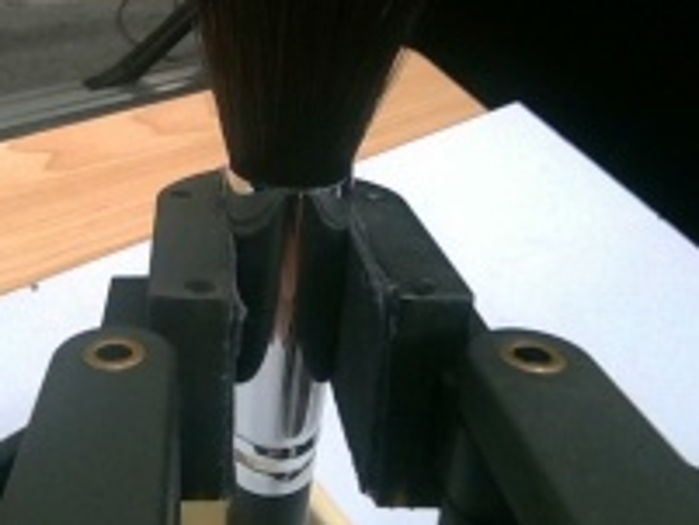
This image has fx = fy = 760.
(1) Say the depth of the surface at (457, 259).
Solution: 43.1 cm.
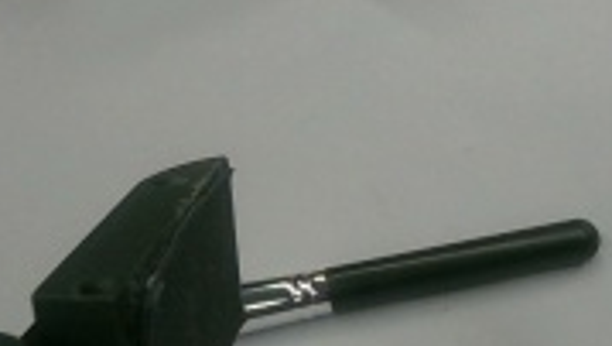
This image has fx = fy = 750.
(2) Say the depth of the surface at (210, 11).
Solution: 32.5 cm.
